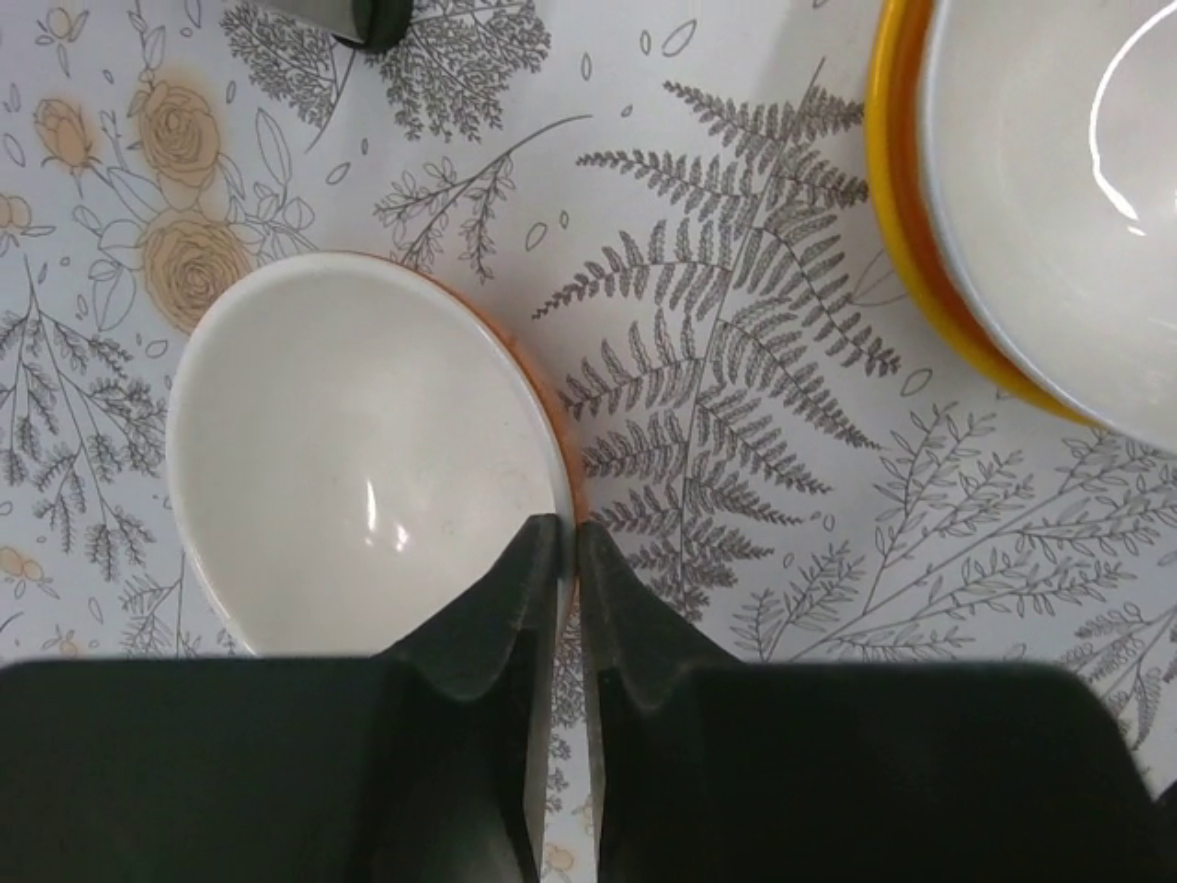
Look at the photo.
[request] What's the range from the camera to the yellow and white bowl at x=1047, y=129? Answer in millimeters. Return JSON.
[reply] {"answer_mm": 161}
